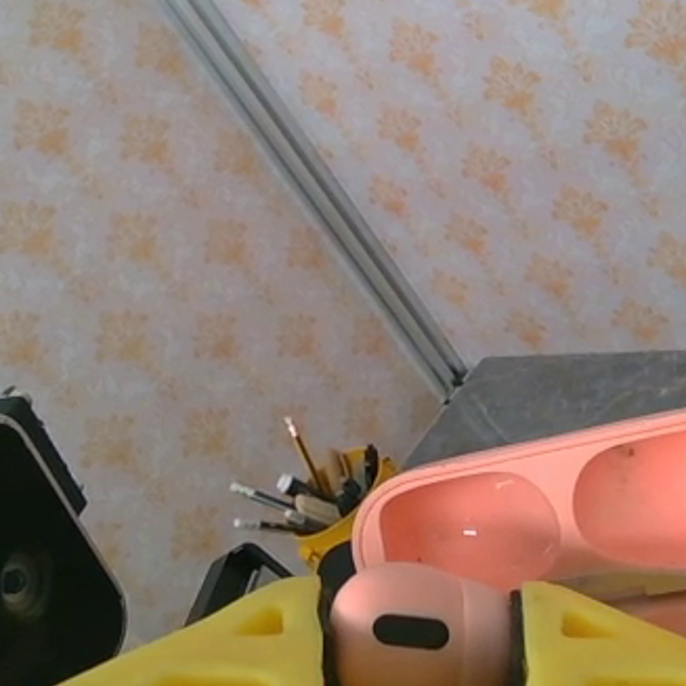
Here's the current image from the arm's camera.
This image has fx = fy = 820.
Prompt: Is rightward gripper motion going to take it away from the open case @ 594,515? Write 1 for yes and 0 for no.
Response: 0

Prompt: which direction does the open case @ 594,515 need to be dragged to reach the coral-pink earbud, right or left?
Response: left

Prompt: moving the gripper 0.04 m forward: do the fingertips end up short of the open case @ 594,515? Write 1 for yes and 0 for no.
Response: 0

